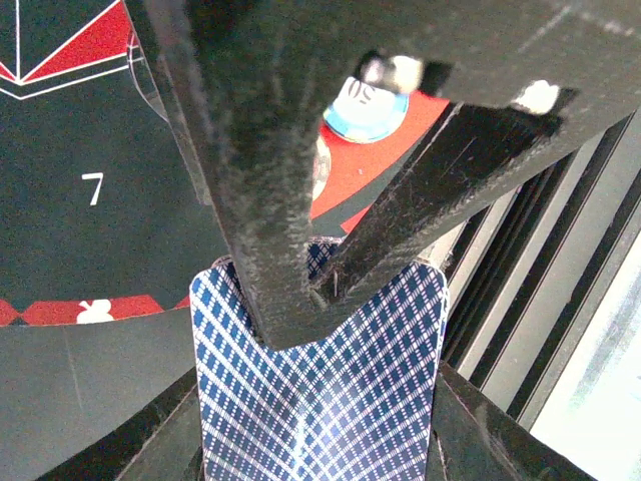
<question>Depth to the point at (54, 217), please. [cm]</question>
<answer>Approximately 16.2 centimeters.</answer>
<question>From this vantage point, how far off is the point at (155, 446)? [cm]</question>
<answer>Approximately 5.6 centimeters.</answer>
<question>Let me know the depth of the point at (135, 87). [cm]</question>
<answer>Approximately 16.3 centimeters.</answer>
<question>What is the distance between the camera and the point at (101, 304)? [cm]</question>
<answer>Approximately 16.9 centimeters.</answer>
<question>Need depth of the point at (610, 344) from the camera. [cm]</question>
<answer>Approximately 21.7 centimeters.</answer>
<question>how far apart the point at (54, 217) and the point at (610, 344)
[cm]</question>
<answer>Approximately 28.7 centimeters.</answer>
<question>So how far is the point at (77, 293) from the point at (155, 446)? [cm]</question>
<answer>Approximately 13.7 centimeters.</answer>
<question>Please tell me the depth of the point at (77, 293) as seen from the camera. [cm]</question>
<answer>Approximately 16.7 centimeters.</answer>
